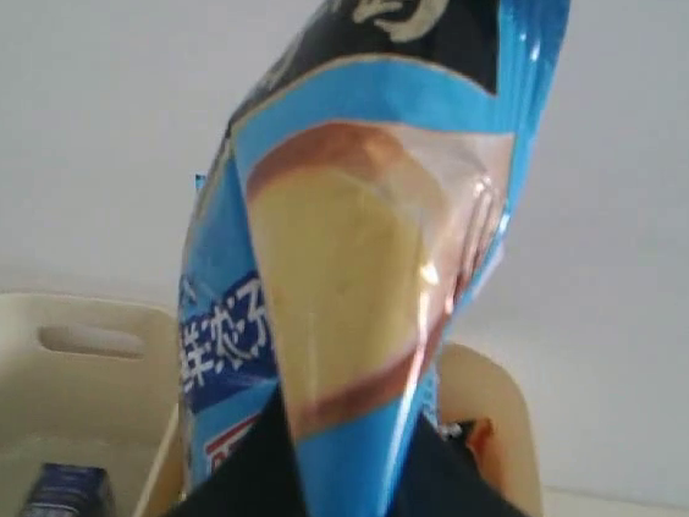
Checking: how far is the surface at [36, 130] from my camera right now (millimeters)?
350
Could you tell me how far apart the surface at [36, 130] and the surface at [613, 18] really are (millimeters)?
311
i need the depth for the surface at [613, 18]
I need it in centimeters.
26.6
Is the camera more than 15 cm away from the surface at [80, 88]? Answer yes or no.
yes
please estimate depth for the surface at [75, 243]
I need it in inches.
15.7
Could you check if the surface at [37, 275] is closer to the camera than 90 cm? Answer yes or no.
yes
